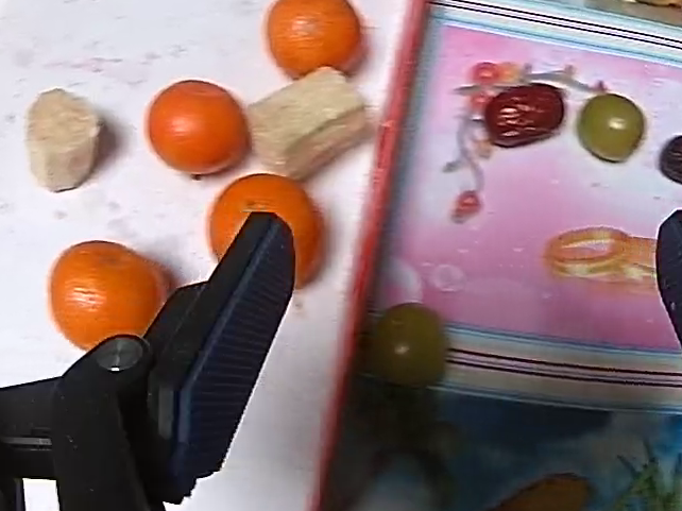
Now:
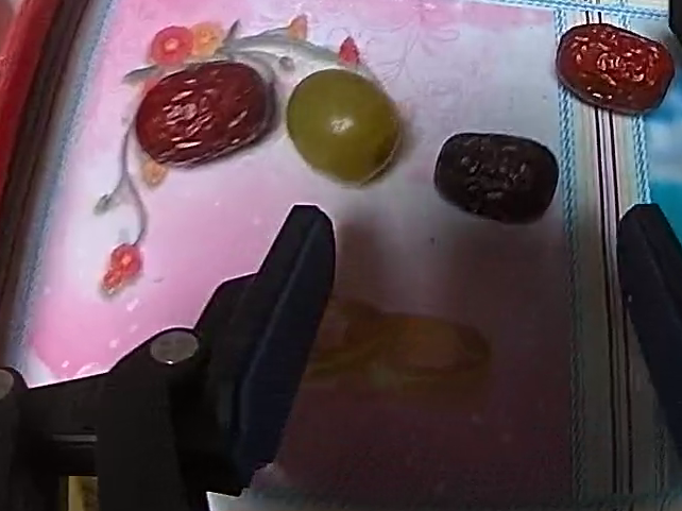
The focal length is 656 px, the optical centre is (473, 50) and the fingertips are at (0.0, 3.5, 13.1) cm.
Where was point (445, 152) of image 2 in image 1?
[666, 148]
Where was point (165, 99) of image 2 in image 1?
[505, 103]
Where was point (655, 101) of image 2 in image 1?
out of view
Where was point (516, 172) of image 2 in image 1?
out of view
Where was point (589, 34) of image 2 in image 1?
out of view
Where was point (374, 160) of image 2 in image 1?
[631, 147]
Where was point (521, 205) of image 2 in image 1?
out of view
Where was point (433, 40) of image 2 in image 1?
[650, 86]
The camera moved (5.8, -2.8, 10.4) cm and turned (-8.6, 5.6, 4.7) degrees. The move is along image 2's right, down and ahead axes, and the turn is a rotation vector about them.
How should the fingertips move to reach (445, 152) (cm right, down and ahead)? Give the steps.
Match in image 1: (666, 148)
Lens distortion: too large to triangulate
Depth by eye ≈ 14.3 cm
Right of the camera = (x - centre x) * depth / focal length = (445 - 473) * 14.3 / 656 = -0.6 cm
Down from the camera = (y - centre y) * depth / focal length = (152 - 50) * 14.3 / 656 = 2.2 cm
From the fingertips = (right, down, depth) - fingertips = (-0.6, 2.2, 14.3) - (0.0, 3.5, 13.1) = (-0.6, -1.3, 1.2) cm
If I closed now, would that point be between the fingertips? no
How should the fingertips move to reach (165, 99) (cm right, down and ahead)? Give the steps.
Match in image 1: (505, 103)
Lens distortion: too large to triangulate
Depth by eye ≈ 13.3 cm
Right of the camera ≈ -6.8 cm
Down from the camera ≈ 1.1 cm
From the fingertips = (right, down, depth) - fingertips = (-6.8, 1.1, 13.3) - (0.0, 3.5, 13.1) = (-6.8, -2.4, 0.2) cm
If I closed now, would that point be between the fingertips? no
